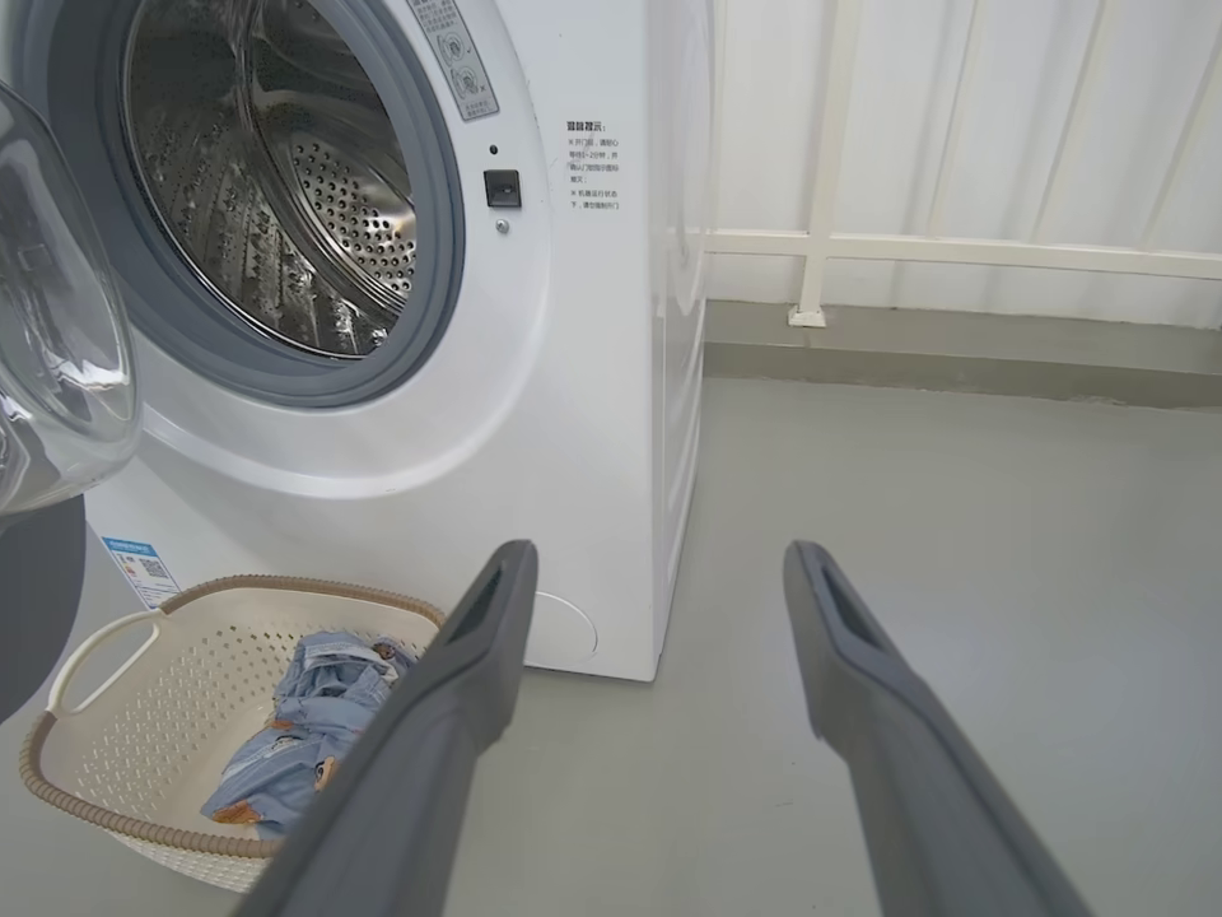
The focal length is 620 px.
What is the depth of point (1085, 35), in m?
0.85
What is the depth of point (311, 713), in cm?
47.7
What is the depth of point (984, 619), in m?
0.64
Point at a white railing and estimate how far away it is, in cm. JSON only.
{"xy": [819, 243], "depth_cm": 105.2}
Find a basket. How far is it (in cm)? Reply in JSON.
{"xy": [127, 753], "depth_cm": 48.0}
